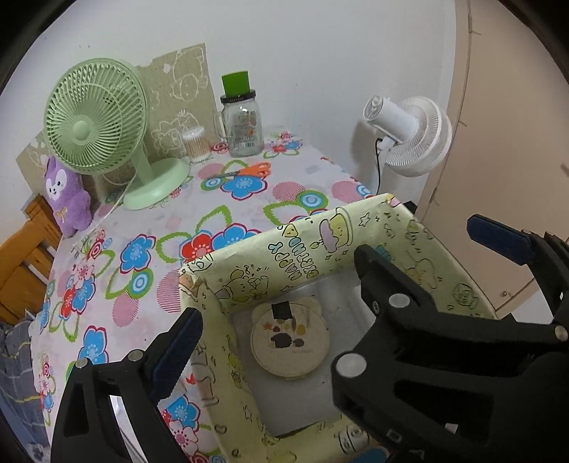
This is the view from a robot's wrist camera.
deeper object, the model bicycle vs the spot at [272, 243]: can't see any model bicycle
cotton swab tub visible: true
